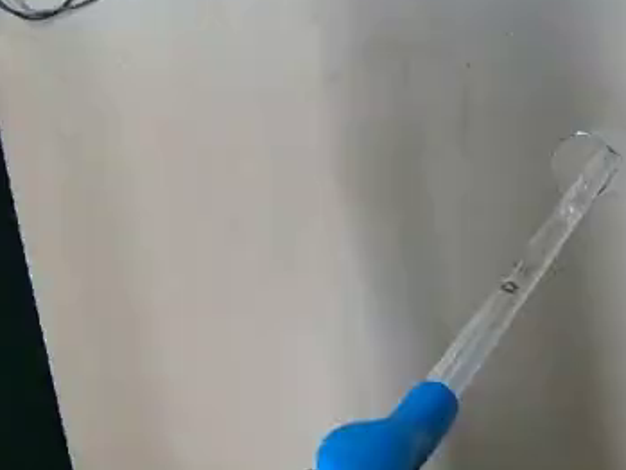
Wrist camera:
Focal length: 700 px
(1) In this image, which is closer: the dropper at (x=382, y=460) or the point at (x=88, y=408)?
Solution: the dropper at (x=382, y=460)
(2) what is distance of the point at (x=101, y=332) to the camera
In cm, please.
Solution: approximately 115 cm
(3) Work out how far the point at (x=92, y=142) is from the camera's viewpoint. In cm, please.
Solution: approximately 107 cm
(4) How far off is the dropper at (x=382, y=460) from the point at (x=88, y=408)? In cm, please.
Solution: approximately 119 cm
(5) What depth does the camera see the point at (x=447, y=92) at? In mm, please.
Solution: approximately 615 mm
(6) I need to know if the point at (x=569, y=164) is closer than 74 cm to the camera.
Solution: yes
